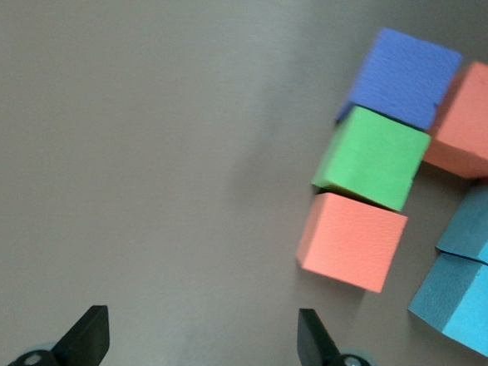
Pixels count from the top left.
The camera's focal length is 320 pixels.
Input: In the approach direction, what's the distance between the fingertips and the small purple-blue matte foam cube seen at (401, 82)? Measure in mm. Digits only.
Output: 81
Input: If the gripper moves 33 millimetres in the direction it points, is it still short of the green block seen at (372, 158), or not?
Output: yes
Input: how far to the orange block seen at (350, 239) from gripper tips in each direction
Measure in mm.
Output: right 102; up 30; forward 73
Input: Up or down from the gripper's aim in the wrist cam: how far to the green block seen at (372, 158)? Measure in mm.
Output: up 88
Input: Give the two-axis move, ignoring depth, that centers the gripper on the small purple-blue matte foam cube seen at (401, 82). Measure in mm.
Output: right 139; up 143
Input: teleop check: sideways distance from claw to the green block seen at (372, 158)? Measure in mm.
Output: right 118
